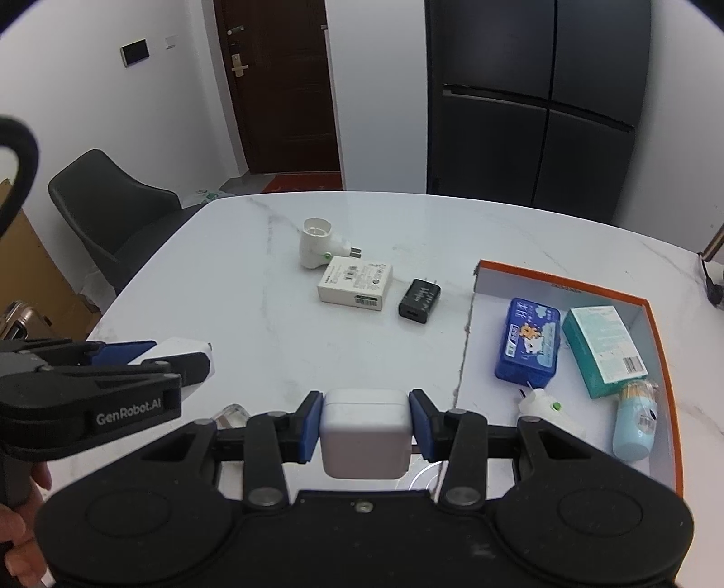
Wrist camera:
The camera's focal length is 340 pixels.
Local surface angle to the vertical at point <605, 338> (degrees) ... 89
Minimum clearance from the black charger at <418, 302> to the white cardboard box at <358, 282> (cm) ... 1.8
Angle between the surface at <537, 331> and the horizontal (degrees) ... 2
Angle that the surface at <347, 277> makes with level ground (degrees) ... 1
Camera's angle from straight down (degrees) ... 46
